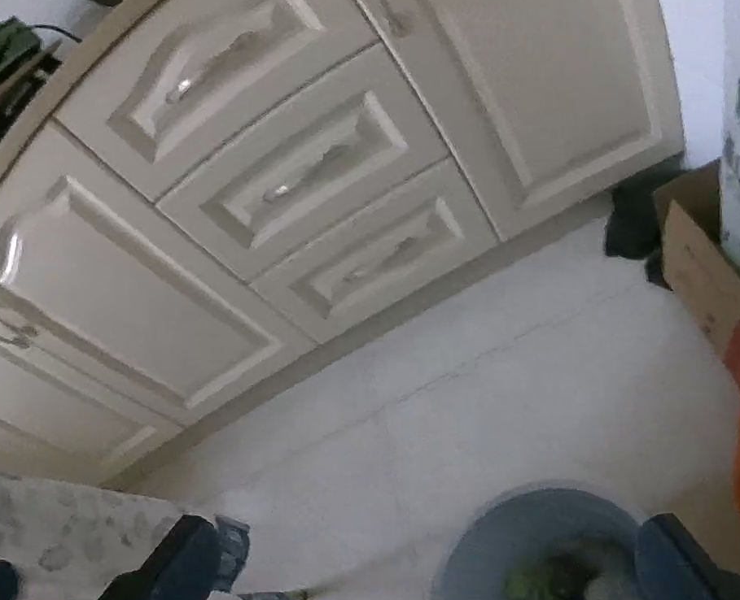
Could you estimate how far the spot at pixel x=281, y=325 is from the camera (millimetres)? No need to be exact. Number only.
941
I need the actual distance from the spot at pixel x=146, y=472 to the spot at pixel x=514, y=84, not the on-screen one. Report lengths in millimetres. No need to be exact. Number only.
1272
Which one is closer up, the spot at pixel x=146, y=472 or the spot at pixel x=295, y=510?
spot at pixel x=295, y=510
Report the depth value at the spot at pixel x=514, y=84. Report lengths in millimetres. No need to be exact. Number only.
675
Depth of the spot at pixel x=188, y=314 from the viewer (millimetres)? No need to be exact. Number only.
869
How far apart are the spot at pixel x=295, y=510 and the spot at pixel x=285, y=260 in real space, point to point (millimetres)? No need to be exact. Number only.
489
